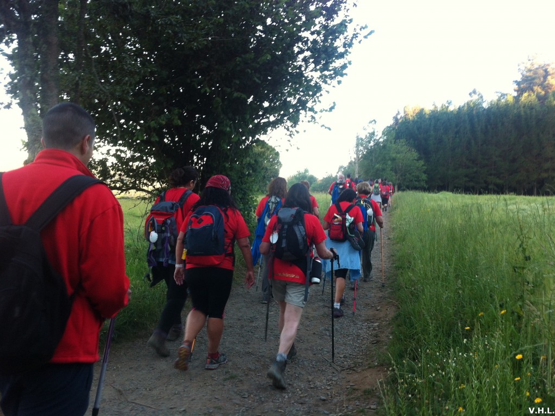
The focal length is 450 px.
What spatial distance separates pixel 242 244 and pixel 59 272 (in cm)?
315

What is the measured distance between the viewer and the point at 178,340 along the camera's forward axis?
6.03 metres

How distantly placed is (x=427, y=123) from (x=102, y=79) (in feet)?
205

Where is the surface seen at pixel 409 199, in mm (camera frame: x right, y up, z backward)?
(7753, 527, -26589)

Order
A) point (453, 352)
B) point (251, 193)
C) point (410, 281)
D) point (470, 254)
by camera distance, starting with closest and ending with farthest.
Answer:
1. point (453, 352)
2. point (470, 254)
3. point (410, 281)
4. point (251, 193)

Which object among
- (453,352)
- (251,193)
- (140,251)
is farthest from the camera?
(251,193)

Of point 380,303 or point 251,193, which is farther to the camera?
point 251,193

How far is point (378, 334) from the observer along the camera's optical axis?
20.2ft

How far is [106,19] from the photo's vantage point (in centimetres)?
732

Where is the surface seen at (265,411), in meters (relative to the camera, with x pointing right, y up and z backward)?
(-0.11, -1.89, -4.21)

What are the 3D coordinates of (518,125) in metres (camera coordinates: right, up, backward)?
(28.63, 9.79, -53.86)

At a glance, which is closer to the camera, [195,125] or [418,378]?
[418,378]

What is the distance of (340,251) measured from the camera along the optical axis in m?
7.17

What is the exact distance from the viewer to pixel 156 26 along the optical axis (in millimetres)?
7255

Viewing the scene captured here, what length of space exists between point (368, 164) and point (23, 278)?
53.2 metres

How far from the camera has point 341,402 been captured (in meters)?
4.33

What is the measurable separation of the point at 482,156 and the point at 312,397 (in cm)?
5799

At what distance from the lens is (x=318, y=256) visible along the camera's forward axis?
210 inches

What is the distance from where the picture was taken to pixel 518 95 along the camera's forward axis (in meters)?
60.4

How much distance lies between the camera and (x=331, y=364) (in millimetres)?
5343

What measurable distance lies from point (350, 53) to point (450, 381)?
765 cm

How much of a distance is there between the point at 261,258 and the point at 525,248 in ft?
19.2
